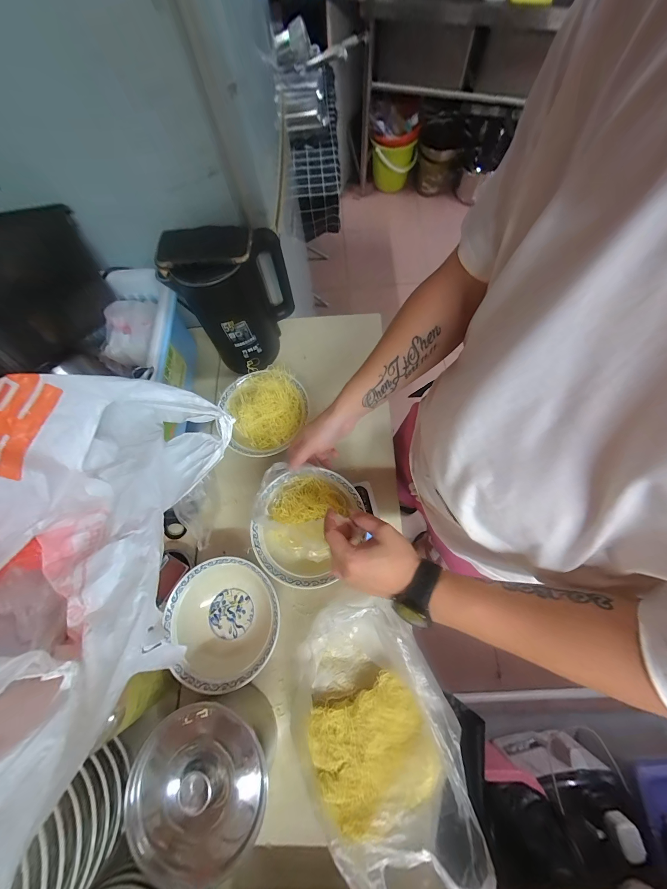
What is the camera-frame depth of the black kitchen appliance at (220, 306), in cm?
62.4
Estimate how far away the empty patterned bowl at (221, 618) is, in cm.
49.6
